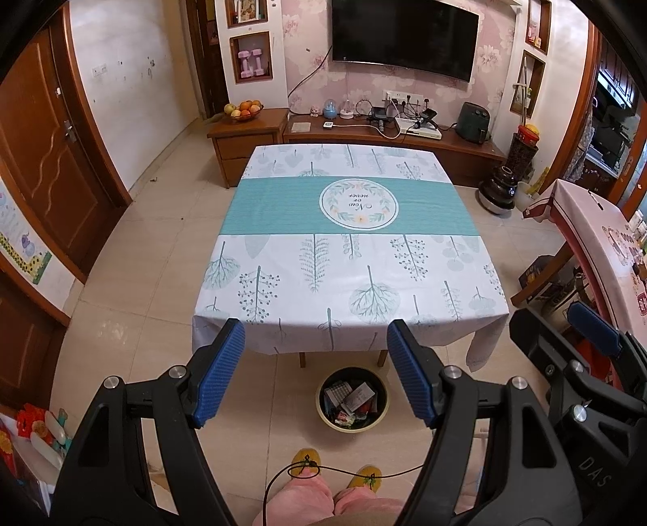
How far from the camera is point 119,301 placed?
118.8 centimetres

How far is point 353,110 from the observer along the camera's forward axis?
5.704ft

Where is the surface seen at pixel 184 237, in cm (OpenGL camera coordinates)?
(-88.9, 11.7, -148.3)

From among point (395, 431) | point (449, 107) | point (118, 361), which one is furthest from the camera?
point (449, 107)

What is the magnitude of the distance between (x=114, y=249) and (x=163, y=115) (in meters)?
1.646

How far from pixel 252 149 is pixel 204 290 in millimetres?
1301

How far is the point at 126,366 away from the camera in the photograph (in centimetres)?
94.9

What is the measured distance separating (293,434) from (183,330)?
0.743 metres

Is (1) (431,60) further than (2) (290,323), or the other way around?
(1) (431,60)

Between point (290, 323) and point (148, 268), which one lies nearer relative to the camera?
point (290, 323)

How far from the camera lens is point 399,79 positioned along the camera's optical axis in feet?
4.975

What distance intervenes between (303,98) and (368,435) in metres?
2.195

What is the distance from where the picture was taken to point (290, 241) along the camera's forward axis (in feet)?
1.839

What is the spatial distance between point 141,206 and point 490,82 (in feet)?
10.667

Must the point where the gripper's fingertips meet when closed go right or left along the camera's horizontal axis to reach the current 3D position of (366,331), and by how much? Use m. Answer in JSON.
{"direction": "right", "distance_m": 0.093}

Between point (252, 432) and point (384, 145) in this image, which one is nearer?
point (252, 432)

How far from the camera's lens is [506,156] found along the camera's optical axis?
1534mm

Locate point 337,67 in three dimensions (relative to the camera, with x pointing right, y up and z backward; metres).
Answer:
(0.142, 1.414, -1.475)

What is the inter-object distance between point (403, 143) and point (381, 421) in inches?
65.42

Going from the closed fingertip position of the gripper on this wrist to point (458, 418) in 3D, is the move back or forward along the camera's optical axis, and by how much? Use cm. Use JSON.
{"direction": "back", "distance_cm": 7.1}

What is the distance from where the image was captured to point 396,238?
564 millimetres

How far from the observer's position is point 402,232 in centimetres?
57.5

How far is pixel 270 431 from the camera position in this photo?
2.763 ft

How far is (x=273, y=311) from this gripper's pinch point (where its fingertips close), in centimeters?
34.9

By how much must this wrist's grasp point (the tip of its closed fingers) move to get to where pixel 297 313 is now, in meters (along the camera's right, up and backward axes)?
(-0.039, -0.075, -0.329)

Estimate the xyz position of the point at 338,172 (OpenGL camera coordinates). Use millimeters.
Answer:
(61, 248, -721)

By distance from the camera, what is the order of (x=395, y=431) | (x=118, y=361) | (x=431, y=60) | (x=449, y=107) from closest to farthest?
(x=395, y=431), (x=118, y=361), (x=431, y=60), (x=449, y=107)
